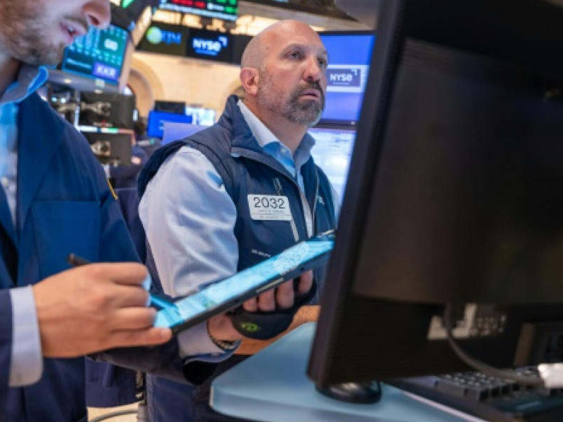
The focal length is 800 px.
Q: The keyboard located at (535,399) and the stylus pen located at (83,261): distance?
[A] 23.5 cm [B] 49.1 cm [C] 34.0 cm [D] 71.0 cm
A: [B] 49.1 cm
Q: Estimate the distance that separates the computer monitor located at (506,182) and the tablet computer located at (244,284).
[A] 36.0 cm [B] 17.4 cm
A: [A] 36.0 cm
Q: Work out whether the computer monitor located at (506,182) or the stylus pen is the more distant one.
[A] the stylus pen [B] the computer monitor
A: [A] the stylus pen
